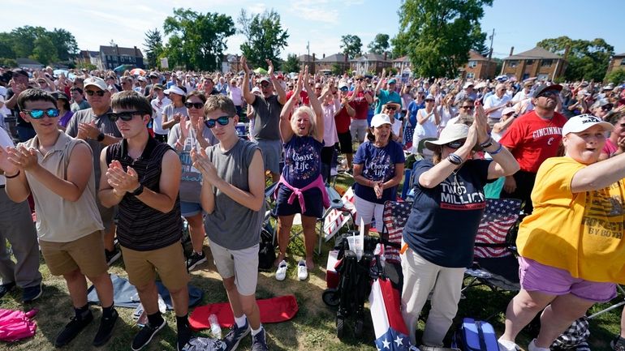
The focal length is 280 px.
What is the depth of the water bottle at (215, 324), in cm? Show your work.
Edges: (212, 313), (218, 339)
Real span ~ 26.9 cm
Span in pixels = sqrt((218 - 212)**2 + (339 - 313)**2) = 27 px
Depth = focal length * real span / span in pixels = 280 * 26.9 / 27 = 279.0 cm
